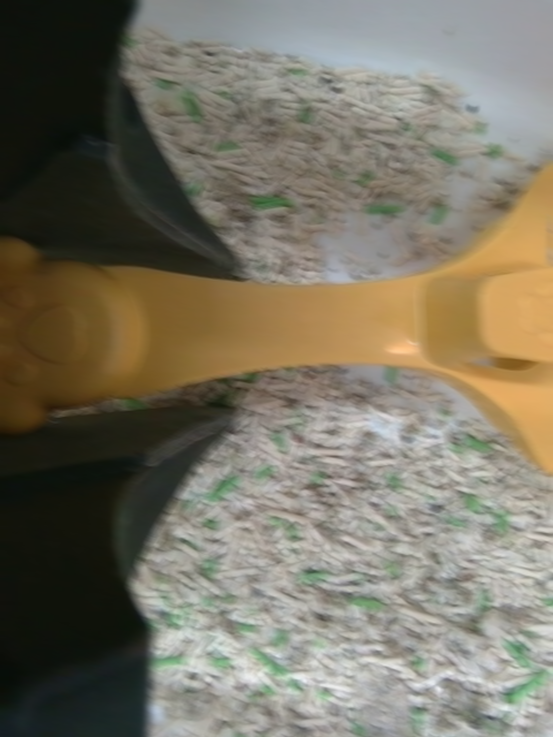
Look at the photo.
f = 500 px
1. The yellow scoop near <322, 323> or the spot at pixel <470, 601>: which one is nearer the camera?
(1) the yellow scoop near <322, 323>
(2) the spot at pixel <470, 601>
1
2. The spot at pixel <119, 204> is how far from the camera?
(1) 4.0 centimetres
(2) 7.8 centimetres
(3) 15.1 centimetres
2
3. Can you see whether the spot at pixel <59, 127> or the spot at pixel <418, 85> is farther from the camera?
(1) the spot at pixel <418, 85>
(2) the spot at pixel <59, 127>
1
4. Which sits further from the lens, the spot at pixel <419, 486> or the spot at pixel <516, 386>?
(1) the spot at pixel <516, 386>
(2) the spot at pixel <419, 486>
2
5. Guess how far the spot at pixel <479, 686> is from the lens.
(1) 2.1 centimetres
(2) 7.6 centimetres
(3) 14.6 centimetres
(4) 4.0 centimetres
3
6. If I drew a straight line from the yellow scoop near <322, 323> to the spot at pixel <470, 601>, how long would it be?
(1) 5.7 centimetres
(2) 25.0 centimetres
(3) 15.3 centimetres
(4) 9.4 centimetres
4
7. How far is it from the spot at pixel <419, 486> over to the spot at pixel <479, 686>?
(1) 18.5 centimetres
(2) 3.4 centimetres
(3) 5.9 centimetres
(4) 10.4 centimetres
3
